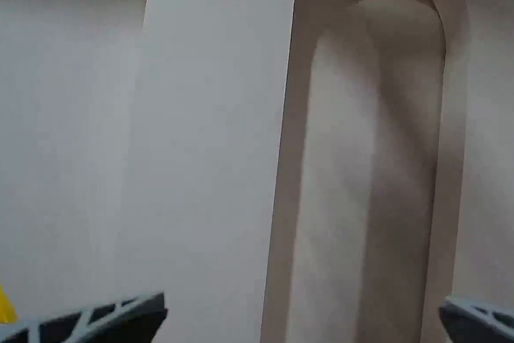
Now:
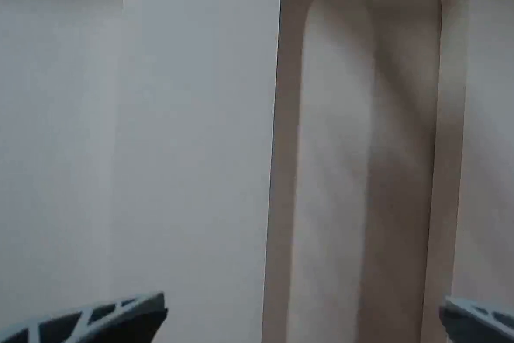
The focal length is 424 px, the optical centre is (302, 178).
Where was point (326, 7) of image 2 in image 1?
[334, 39]
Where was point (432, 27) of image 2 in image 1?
[436, 62]
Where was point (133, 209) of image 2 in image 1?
[139, 223]
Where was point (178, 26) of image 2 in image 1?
[193, 50]
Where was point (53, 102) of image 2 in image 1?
[69, 116]
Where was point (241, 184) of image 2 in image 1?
[246, 204]
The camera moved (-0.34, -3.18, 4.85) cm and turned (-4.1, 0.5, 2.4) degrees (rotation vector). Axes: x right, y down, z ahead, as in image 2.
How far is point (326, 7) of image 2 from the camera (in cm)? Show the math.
In image 1: (334, 39)
Lens distortion: small
With the camera's turn undone = (334, 39) rotated by (4.1, -0.5, -2.4) degrees = (324, 3)
Disparity in y = 3 - 7 = -4 px, too small to triangulate
Estimated depth ≈ 185.4 cm
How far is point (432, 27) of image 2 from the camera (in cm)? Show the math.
In image 1: (436, 62)
Lens distortion: small
With the camera's turn undone = (436, 62) rotated by (4.1, -0.5, -2.4) degrees = (429, 23)
Disparity in y = 23 - 27 = -4 px, too small to triangulate
Estimated depth ≈ 207.0 cm
